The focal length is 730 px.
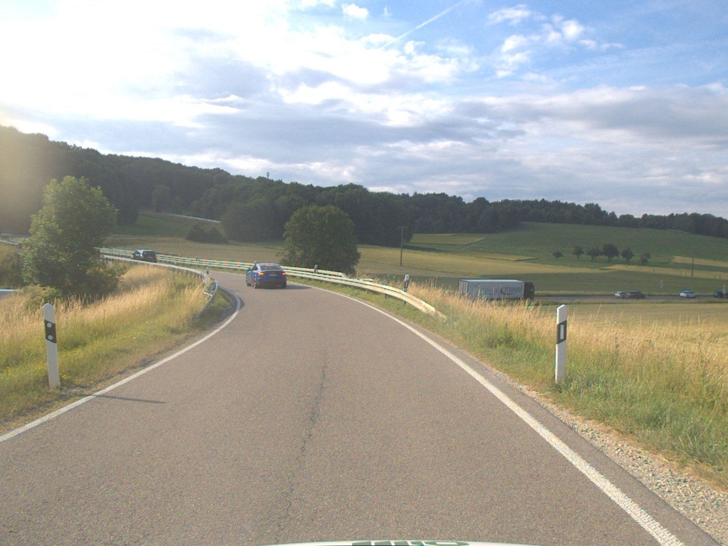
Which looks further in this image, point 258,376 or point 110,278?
point 110,278

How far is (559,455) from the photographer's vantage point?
6005 millimetres

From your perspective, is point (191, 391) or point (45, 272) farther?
point (45, 272)

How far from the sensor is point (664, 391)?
862 cm

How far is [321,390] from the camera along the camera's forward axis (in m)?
9.19

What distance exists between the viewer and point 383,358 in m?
12.5

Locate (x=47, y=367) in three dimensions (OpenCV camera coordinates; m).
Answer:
(-4.34, 1.24, 10.12)

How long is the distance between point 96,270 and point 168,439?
4043cm

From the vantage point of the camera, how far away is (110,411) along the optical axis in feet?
26.6

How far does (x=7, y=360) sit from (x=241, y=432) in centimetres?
674

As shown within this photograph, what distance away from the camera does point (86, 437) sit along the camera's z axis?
22.4ft

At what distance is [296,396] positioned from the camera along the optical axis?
883cm

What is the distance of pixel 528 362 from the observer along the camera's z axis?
1114cm

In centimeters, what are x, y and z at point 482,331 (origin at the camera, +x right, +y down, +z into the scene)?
(231, 109, 1422)

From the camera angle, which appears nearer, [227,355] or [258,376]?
[258,376]

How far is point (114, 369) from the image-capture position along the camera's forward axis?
447 inches

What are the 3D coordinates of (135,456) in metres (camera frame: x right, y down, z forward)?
(-1.88, 1.45, 6.09)

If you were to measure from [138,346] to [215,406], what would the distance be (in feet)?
20.7

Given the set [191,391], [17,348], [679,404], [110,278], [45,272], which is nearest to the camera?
[679,404]

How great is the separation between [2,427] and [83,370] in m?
3.43

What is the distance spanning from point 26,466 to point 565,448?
4.38m

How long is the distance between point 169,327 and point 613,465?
13.6 metres

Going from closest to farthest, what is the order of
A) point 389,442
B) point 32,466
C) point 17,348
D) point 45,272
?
point 32,466 < point 389,442 < point 17,348 < point 45,272
